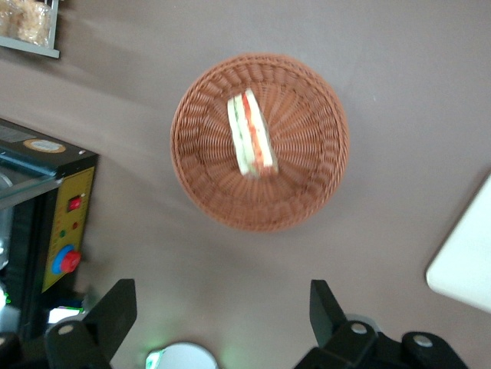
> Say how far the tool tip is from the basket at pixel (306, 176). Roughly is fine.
I'd put it at 40 centimeters.
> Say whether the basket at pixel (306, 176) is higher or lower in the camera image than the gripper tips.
In the camera image, the basket at pixel (306, 176) appears higher than the gripper tips.
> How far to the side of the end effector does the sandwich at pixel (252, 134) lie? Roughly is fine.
Estimate: 2 centimeters to the right.
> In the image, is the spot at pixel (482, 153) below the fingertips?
No.
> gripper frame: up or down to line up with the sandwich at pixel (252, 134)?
Go up.
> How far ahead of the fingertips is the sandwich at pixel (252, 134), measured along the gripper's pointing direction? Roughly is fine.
Approximately 30 centimeters.
